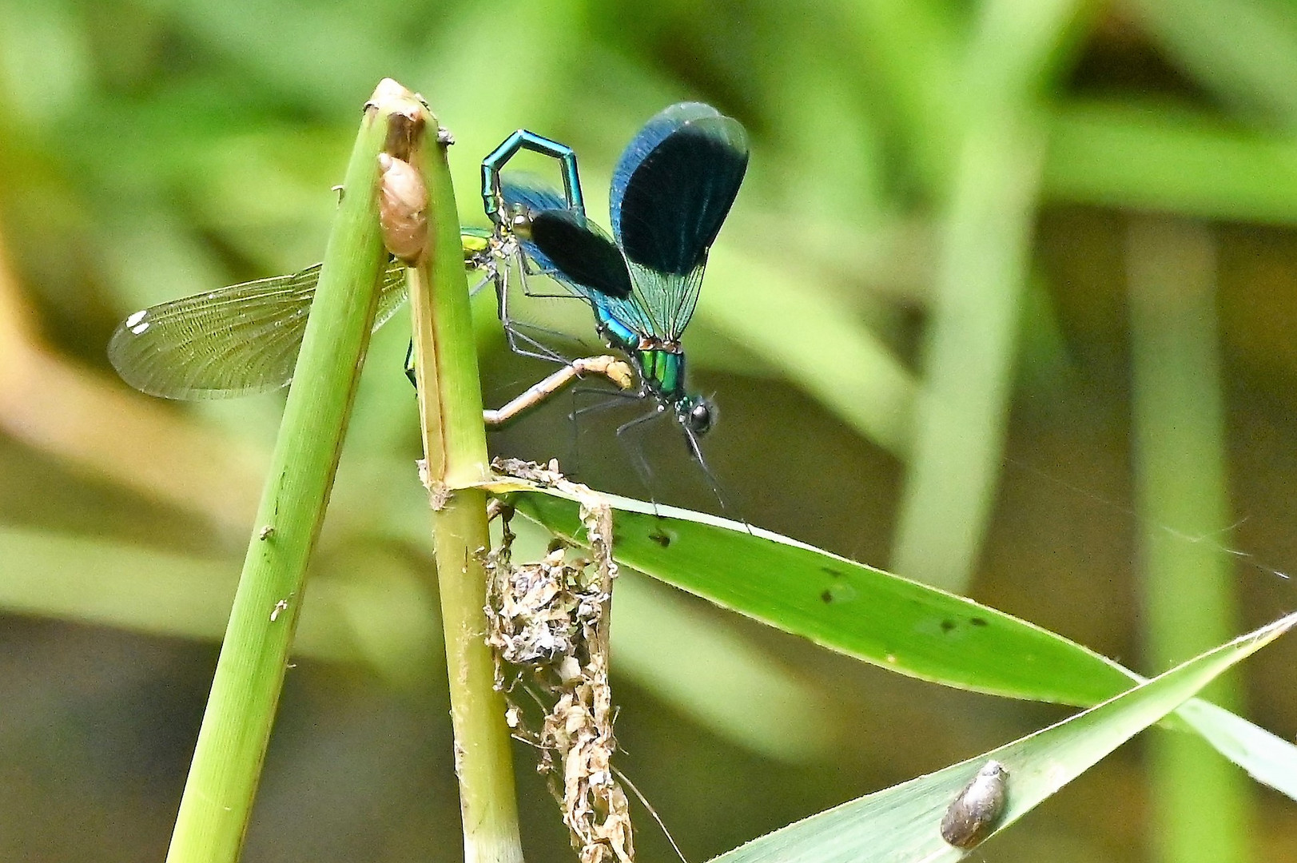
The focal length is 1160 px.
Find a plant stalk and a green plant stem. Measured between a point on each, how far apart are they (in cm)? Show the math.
Plant stalk: at (289, 515), depth ≈ 10.9 cm
Green plant stem: at (462, 518), depth ≈ 11.8 cm
Offset in the image plane ≈ 1.5 cm
Depth offset = 11.8 − 10.9 = 0.9 cm
Total distance = √(offset in the image plane² + depth offset²) = √(1.5² + 0.9²) = 1.7 cm
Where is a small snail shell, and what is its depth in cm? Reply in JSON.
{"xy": [402, 208], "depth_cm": 10.7}
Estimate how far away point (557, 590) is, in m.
0.13
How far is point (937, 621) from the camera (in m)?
0.13
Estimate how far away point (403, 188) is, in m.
0.11
